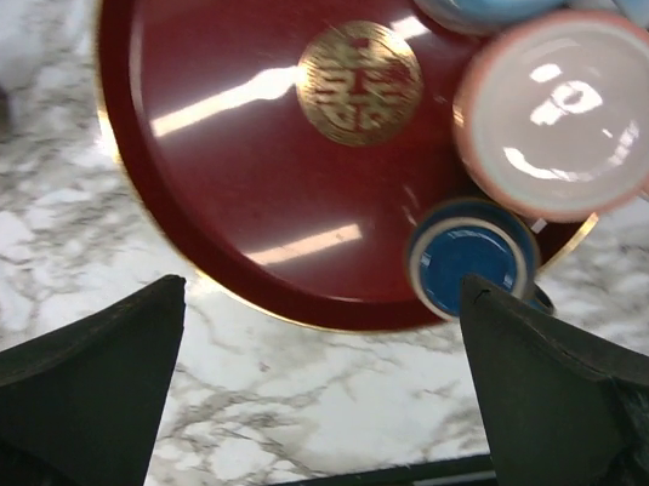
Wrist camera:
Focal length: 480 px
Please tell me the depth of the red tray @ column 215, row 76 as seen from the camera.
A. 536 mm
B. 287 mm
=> B
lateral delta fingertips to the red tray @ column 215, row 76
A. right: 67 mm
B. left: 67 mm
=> B
